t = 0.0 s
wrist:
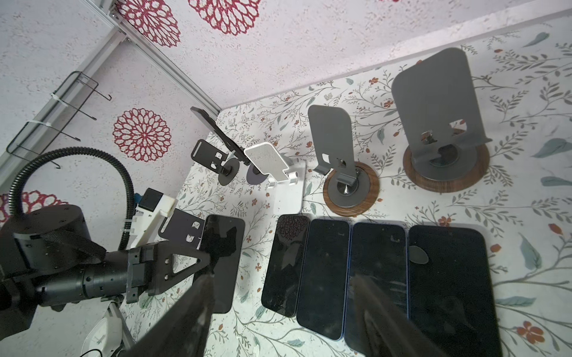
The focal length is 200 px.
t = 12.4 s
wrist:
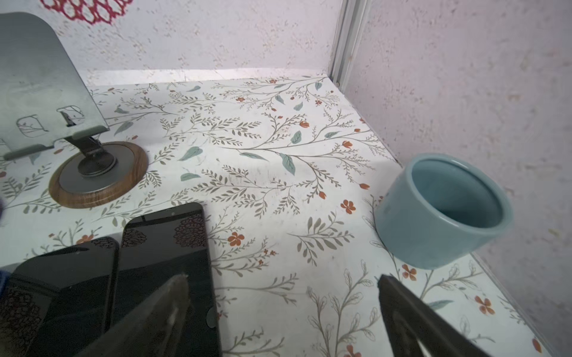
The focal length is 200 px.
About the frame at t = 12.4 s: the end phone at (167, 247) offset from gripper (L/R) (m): 0.104 left
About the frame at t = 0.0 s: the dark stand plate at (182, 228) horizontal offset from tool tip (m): 0.210 left
